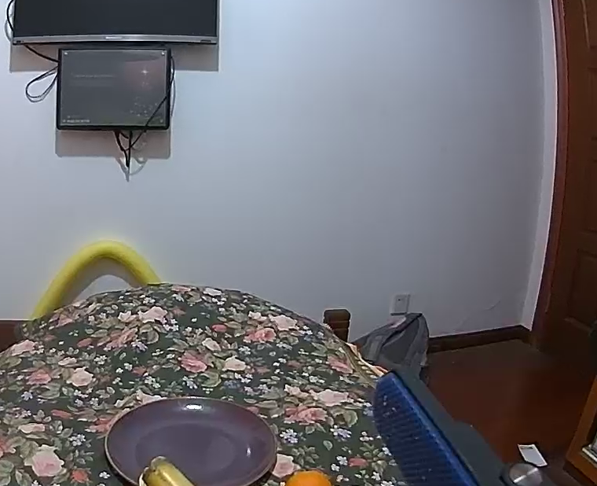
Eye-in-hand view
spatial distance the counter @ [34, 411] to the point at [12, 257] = 4 feet
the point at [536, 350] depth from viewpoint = 8 feet
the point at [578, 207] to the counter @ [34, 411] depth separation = 5 feet
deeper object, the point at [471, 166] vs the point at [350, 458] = the point at [471, 166]
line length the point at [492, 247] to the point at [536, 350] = 2 feet
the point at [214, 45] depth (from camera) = 5 feet
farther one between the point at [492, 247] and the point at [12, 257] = the point at [492, 247]
